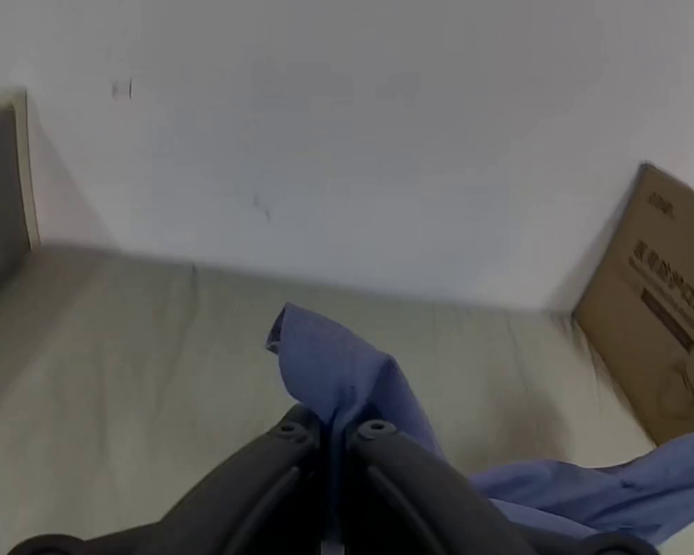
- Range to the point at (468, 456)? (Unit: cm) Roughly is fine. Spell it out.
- sixty centimetres
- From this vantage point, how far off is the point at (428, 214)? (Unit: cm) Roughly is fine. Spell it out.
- eighty-nine centimetres
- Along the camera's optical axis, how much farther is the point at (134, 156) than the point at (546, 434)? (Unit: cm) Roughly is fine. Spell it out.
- ten centimetres
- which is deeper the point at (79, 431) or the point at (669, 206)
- the point at (669, 206)
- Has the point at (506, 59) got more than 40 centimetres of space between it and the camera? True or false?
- true
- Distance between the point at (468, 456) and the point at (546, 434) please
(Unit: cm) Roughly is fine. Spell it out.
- nineteen centimetres
